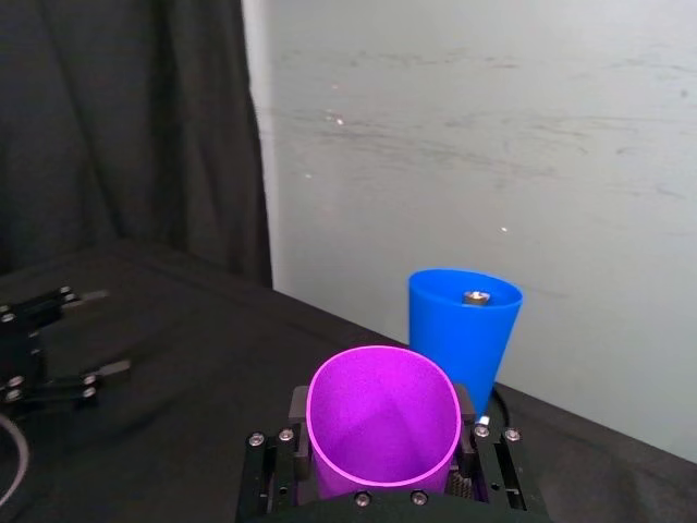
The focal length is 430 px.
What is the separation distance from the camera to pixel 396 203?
0.777 m

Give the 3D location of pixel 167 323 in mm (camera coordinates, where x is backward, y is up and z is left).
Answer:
(-537, -77, 227)

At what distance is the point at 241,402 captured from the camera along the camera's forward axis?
1.356ft

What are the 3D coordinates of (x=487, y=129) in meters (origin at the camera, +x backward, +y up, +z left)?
(-0.632, 0.197, -0.207)

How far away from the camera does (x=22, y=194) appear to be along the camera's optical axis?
2.147ft

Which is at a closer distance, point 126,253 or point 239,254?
point 126,253

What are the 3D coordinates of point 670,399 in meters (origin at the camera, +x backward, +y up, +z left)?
(-0.620, -0.200, -0.471)

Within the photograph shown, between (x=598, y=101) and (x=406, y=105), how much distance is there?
0.277 m

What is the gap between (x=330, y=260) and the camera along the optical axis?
0.940 m

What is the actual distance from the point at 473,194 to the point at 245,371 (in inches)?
17.52

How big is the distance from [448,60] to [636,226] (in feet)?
1.144

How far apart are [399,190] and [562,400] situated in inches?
18.05

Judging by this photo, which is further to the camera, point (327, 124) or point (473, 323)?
point (327, 124)

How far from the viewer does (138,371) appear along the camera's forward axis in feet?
1.497

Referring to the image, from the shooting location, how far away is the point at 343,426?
0.167 m

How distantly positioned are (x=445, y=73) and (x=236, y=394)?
0.531 meters

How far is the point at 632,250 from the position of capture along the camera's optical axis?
576 millimetres

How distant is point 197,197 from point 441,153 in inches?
19.29

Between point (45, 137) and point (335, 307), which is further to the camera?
point (335, 307)

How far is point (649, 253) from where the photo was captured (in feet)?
1.853

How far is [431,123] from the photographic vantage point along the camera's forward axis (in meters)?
0.682

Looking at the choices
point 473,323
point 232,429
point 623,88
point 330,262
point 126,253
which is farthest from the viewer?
point 330,262

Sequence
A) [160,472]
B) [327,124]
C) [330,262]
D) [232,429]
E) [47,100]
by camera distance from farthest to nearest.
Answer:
[330,262]
[327,124]
[47,100]
[232,429]
[160,472]
